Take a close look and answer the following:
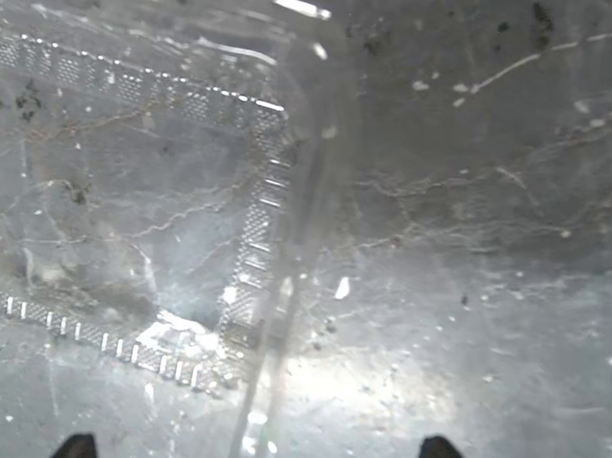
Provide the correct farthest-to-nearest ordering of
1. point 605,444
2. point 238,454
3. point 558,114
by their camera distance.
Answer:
point 238,454 → point 605,444 → point 558,114

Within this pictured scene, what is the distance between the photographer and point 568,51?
125 mm

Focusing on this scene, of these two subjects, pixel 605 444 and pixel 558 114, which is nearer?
pixel 558 114

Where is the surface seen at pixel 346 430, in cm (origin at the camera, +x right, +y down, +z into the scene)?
(1.2, 6.0, 16.2)

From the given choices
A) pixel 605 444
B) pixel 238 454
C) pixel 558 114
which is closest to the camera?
pixel 558 114

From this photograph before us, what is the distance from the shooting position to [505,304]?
0.471 feet

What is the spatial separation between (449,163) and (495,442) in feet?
0.266

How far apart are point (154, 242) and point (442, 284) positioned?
92 mm

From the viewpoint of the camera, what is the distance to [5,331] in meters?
0.175

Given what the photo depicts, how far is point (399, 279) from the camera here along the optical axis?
147 millimetres

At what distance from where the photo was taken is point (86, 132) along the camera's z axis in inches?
5.91

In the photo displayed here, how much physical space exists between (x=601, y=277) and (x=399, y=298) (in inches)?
2.10

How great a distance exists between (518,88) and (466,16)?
0.023m

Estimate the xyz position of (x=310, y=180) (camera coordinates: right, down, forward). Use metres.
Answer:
(0.000, -0.014, 0.143)

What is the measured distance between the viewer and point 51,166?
0.155 m

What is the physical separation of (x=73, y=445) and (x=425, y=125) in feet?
0.360

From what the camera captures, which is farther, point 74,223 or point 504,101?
point 74,223

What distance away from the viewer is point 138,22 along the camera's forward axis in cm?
13.9

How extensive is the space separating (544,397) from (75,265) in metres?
0.155

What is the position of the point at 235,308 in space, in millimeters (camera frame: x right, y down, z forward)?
(-24, 24, 157)

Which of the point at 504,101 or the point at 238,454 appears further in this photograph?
the point at 238,454

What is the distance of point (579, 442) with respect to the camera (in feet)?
0.495

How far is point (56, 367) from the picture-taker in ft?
0.575
